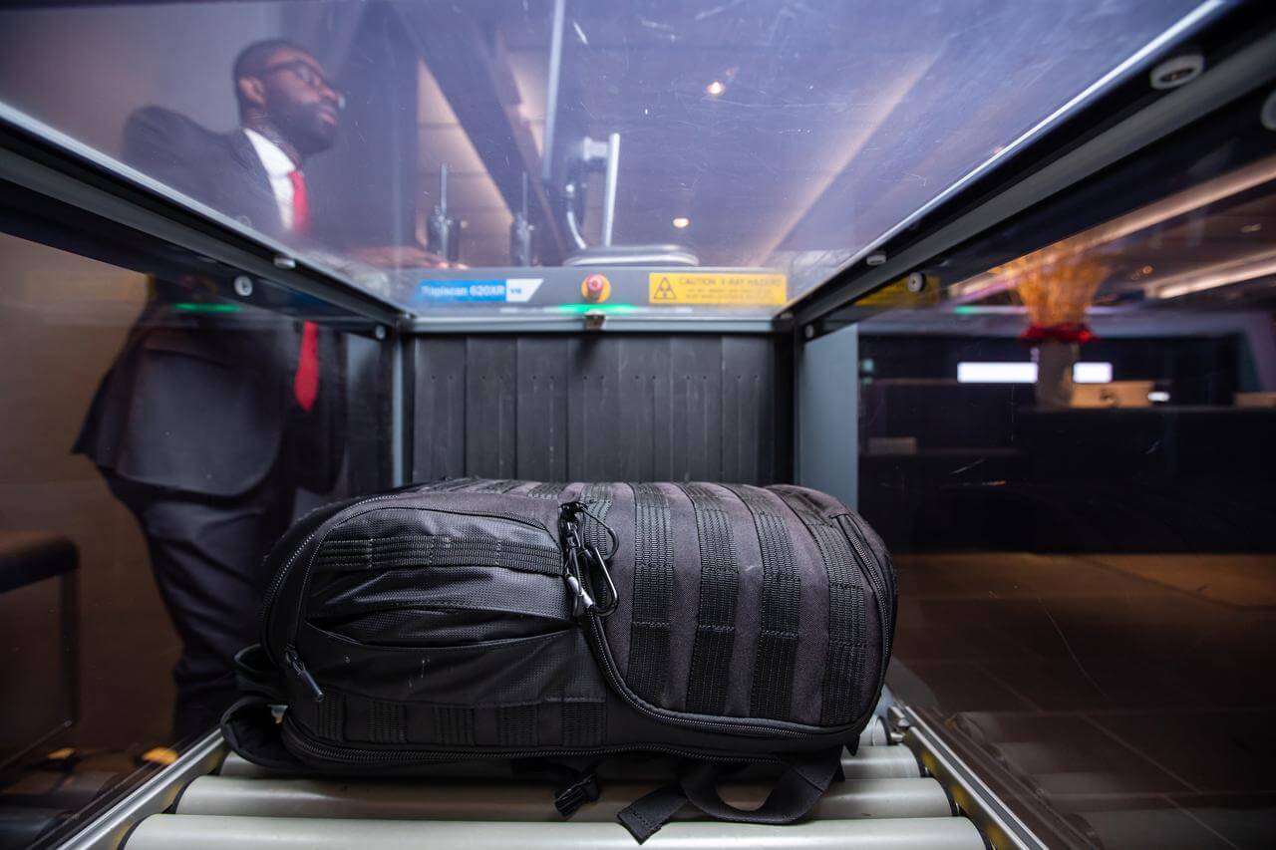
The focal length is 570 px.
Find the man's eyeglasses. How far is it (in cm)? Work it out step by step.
Position in the image: (309, 78)
Edge pixels: (271, 65), (345, 96)
Size in pixels = sqrt((345 - 271)^2 + (96 - 65)^2) = 80 px
Real size ≈ 14.8 cm
Distance = focal length * real size / size in pixels = 570 * 14.8 / 80 = 105.5 cm
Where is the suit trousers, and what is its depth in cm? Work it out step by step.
Position in the image: (209, 581)
Edge pixels: (207, 731), (209, 496)
Size in pixels = sqrt((209 - 207)^2 + (731 - 496)^2) = 235 px
Real size ≈ 66.3 cm
Distance = focal length * real size / size in pixels = 570 * 66.3 / 235 = 160.8 cm
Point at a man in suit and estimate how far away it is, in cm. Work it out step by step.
Position in the image: (223, 377)
Edge pixels: (187, 734), (259, 45)
Size in pixels = sqrt((259 - 187)^2 + (734 - 45)^2) = 693 px
Real size ≈ 190.4 cm
Distance = focal length * real size / size in pixels = 570 * 190.4 / 693 = 156.6 cm
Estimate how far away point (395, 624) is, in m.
1.21
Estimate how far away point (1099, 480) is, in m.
1.18
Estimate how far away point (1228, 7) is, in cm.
78.7
